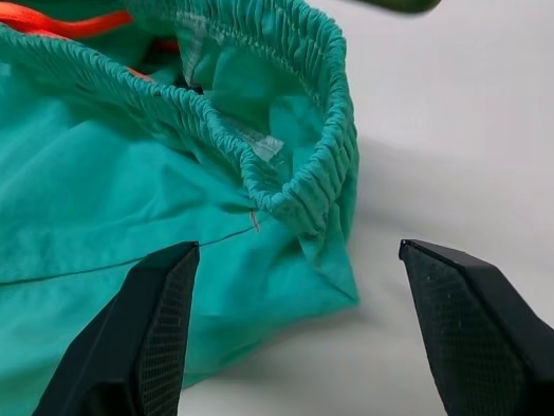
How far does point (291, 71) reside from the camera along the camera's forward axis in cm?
12.8

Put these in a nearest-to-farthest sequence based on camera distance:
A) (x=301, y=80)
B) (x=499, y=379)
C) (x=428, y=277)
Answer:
(x=499, y=379)
(x=428, y=277)
(x=301, y=80)

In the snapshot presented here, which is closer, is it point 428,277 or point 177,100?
point 428,277

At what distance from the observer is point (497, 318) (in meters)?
0.067

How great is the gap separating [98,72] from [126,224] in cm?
5.5

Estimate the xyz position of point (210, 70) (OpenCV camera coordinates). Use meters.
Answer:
(-0.023, -0.049, 0.148)

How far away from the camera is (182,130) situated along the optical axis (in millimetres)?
146

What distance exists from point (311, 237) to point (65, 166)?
10.5cm

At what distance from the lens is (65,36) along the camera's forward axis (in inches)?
6.64

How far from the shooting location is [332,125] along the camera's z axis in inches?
3.82

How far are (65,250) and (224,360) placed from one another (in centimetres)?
7.5

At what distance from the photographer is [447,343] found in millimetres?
80

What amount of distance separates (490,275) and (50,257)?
14.2 cm

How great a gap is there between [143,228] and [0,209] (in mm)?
56

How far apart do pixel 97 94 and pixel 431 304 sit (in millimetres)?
140

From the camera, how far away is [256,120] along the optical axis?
149 mm

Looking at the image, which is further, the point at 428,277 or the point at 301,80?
the point at 301,80

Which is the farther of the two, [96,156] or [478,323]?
[96,156]

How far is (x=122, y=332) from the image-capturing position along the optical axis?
63mm

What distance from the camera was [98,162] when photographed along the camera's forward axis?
0.529 ft

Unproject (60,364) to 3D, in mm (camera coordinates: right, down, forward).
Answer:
(-32, 23, 60)

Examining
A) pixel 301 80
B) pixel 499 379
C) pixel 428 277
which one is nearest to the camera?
pixel 499 379

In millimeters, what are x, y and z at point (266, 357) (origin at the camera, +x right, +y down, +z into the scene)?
(-3, 44, 122)
